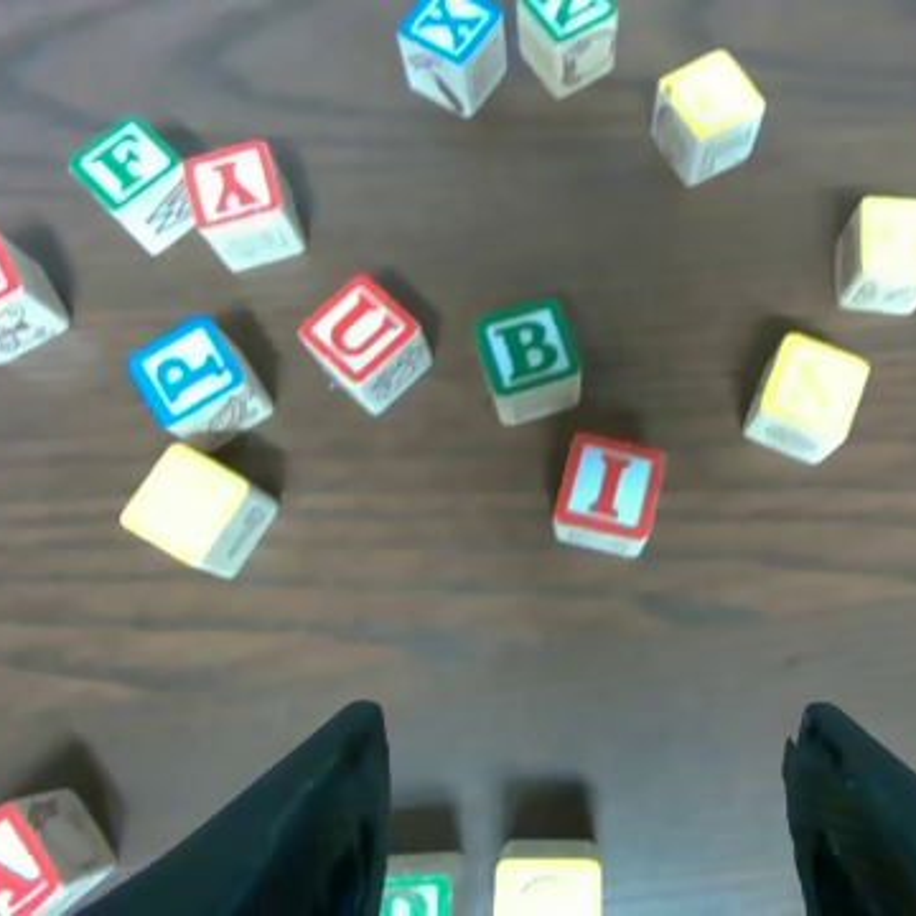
how far do the fingers have to go forward to get to the spare plain yellow cube near [807, 393]
I need it in inches. Roughly is fine.
=> 7
Estimate the left/right move needed to align the gripper with the spare plain yellow cube near [807, 393]. I need it in inches. Roughly is fine. Positive means left.
=> -3
